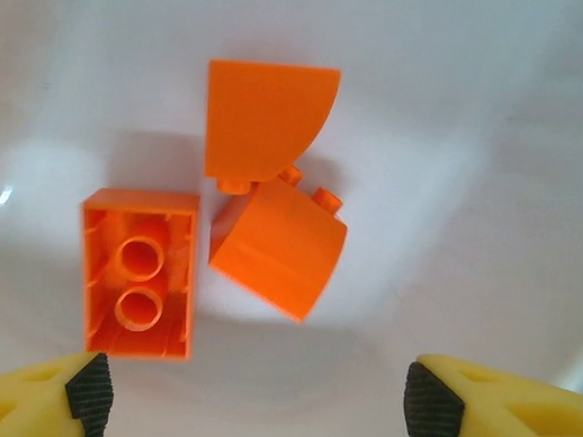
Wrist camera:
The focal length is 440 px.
When adding a border on one side to centre the white container at (53,56), which side gets the border, left or right? Answer: Left
Gust hitting the white container at (53,56) on its outward-facing side: would it move left or right in the photo? Answer: Right
